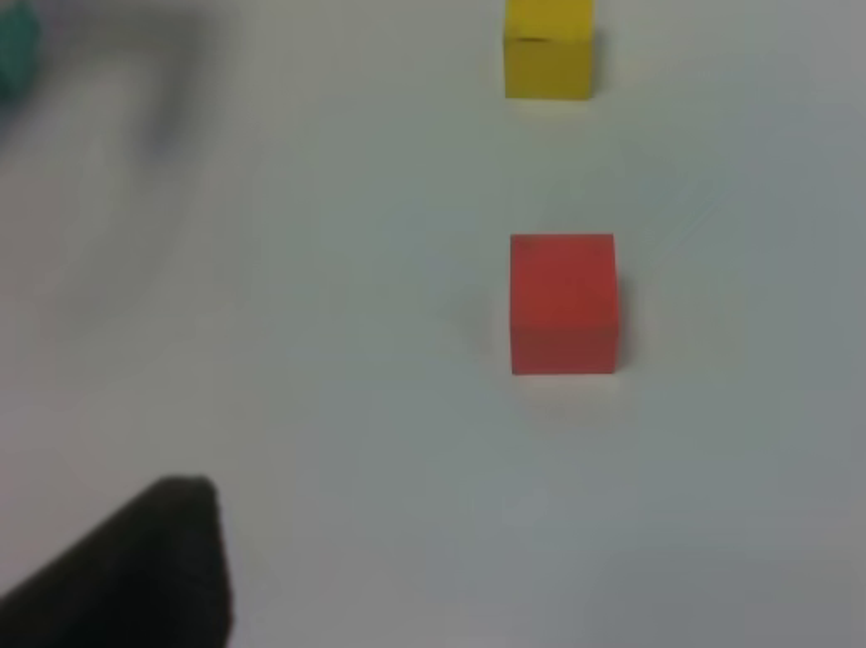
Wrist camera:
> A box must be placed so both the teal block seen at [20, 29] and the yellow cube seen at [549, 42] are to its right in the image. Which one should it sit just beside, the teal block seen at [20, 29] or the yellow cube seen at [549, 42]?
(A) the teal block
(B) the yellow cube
A
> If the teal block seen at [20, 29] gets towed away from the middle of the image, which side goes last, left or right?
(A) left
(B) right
B
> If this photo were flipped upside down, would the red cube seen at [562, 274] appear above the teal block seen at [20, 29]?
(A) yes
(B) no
A
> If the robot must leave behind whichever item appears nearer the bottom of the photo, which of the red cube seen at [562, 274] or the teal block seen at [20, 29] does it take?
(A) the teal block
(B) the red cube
A
